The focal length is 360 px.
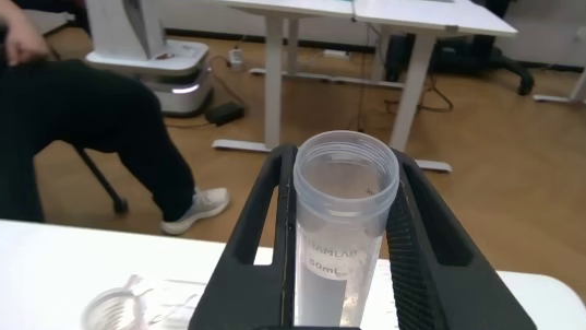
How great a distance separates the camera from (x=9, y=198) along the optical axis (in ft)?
2.680

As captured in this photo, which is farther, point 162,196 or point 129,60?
point 129,60

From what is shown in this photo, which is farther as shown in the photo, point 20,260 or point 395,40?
point 395,40

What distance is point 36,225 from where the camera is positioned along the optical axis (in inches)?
16.18

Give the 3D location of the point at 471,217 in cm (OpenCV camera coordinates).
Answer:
(76.8, 22.7, 146.9)

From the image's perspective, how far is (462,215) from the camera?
1478 millimetres

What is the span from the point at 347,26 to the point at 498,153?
1769 millimetres

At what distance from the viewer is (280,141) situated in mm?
1881

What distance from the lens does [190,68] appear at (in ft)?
6.182

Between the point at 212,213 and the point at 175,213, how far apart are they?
0.152 meters

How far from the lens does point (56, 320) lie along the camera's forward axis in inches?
12.69

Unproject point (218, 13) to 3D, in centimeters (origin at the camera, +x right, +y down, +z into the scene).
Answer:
(-63.6, -130.7, 312.8)

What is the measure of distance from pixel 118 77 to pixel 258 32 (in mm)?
2291

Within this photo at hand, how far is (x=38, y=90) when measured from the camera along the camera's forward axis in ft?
3.130

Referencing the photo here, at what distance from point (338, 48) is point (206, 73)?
1436 mm

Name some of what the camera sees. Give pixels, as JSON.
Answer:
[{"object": "clear plastic tube", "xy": [341, 231]}]

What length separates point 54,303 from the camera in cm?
33.5

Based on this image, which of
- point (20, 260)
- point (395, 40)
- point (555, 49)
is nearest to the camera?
point (20, 260)
